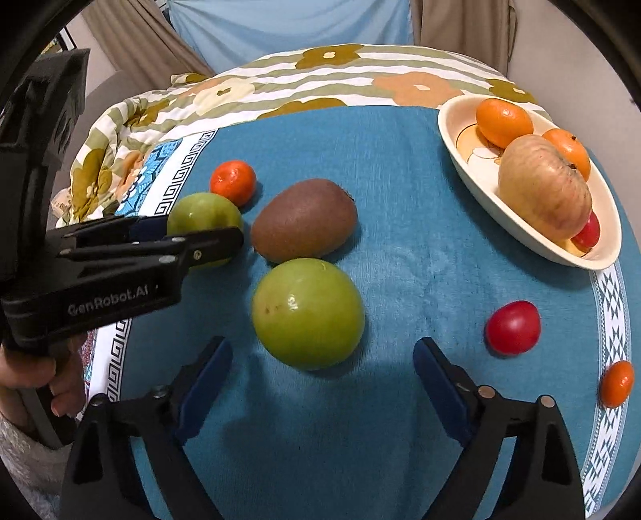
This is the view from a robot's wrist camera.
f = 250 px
Taking 4 inches as the threshold, is the spot at pixel (428, 172) beyond it from the camera?
A) Yes B) No
=> A
What depth does the camera see the spot at pixel (359, 219) at?
A) 6.3 inches B) 9.6 inches
=> A
Estimate the distance from the camera to the spot at pixel (217, 85).
A) 89.4 inches B) 28.5 inches C) 50.5 inches
=> B
what is distance of the spot at pixel (482, 127) to the camera
A) 3.0 inches B) 12.3 inches C) 6.1 inches
=> C
the spot at pixel (212, 169) vs the spot at pixel (465, 128), which is further away
A) the spot at pixel (212, 169) B) the spot at pixel (465, 128)
=> A
